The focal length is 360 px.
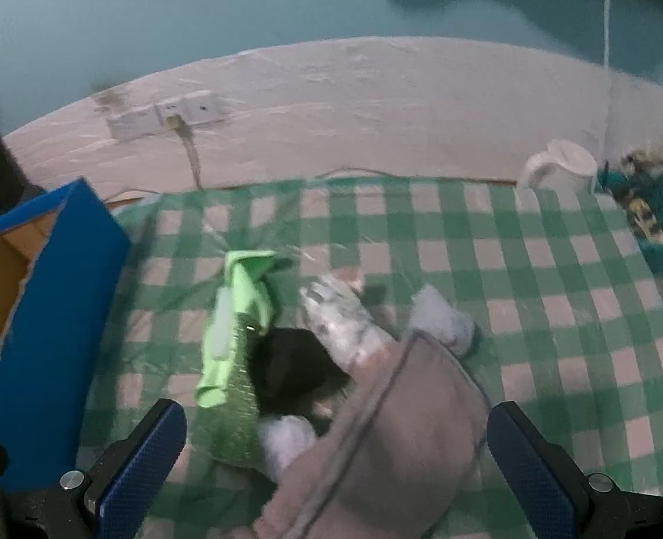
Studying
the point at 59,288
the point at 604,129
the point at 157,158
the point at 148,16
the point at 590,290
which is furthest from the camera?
the point at 157,158

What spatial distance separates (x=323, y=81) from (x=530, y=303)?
2.096 ft

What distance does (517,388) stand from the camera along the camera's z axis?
0.269m

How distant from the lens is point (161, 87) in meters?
0.729

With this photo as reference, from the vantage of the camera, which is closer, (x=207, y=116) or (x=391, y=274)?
(x=391, y=274)

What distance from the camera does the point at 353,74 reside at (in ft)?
2.305

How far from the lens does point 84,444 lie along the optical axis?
23.9 centimetres

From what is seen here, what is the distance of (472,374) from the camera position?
0.932 ft

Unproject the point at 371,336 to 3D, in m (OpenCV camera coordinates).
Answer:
(0.030, 0.049, 0.265)

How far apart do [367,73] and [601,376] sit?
0.702 meters

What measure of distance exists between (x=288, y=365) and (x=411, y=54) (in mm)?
684

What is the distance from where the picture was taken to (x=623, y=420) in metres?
0.224

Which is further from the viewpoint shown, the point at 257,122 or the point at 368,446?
the point at 257,122

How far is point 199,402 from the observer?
0.927ft

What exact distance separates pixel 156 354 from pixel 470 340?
0.280 metres

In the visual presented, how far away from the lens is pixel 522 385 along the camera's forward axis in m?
0.270

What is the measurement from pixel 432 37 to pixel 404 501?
0.764m

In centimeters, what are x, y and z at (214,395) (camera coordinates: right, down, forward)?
(-10.1, 10.6, 28.5)

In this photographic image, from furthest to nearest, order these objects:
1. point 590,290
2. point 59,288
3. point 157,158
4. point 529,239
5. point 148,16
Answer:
point 157,158
point 148,16
point 529,239
point 590,290
point 59,288

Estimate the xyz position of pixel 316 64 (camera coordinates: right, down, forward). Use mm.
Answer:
(-33, -442, 688)

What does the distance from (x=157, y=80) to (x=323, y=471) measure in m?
0.884

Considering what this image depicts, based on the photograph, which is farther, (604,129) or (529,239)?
(604,129)

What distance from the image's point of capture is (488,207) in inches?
14.61
